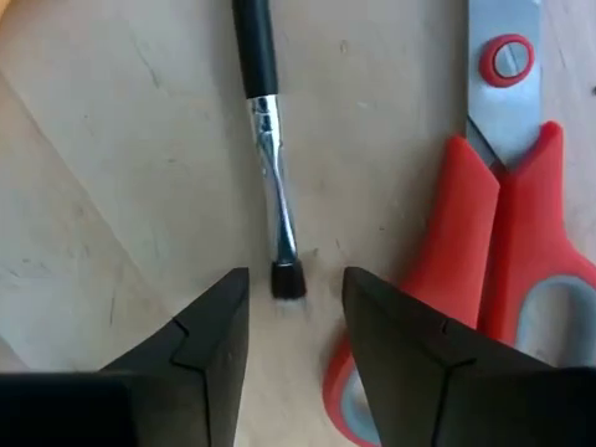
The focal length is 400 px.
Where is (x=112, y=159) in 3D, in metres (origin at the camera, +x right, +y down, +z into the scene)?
(-0.045, -0.016, 0.095)

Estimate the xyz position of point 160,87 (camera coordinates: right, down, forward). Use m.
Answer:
(-0.032, -0.031, 0.091)

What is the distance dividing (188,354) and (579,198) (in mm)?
103

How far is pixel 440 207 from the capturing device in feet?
0.328

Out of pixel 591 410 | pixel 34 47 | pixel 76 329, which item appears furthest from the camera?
pixel 76 329

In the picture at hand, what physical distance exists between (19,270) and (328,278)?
0.082m

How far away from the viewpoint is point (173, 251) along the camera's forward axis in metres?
0.103

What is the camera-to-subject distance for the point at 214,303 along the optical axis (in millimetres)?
81

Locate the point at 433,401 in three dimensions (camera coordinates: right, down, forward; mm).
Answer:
(21, 27, 63)

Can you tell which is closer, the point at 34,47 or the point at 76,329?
the point at 34,47

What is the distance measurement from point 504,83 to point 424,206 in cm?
3.3

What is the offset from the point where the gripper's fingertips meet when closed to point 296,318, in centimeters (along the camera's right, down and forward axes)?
(-0.2, 0.8, 0.2)

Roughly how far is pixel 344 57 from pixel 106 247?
0.075m

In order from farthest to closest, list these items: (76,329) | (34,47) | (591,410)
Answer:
(76,329)
(34,47)
(591,410)

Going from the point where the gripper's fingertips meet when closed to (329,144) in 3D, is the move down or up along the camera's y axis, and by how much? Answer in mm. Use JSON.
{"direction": "up", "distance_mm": 37}

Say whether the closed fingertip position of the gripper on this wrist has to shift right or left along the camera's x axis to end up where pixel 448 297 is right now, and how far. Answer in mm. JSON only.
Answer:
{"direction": "right", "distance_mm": 35}

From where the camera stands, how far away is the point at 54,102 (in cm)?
9.0

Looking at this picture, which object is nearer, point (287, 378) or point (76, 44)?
point (76, 44)

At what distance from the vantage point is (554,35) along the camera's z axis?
0.095 m

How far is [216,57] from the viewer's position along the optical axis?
0.090m

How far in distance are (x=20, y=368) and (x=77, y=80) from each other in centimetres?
8.3

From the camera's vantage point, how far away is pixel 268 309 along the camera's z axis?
11.0 centimetres

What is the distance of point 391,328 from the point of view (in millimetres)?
77

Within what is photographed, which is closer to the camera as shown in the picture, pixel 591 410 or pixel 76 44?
pixel 591 410

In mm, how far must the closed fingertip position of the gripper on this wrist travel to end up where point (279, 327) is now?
13

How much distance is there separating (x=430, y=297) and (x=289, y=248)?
37 mm

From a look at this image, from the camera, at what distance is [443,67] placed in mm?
95
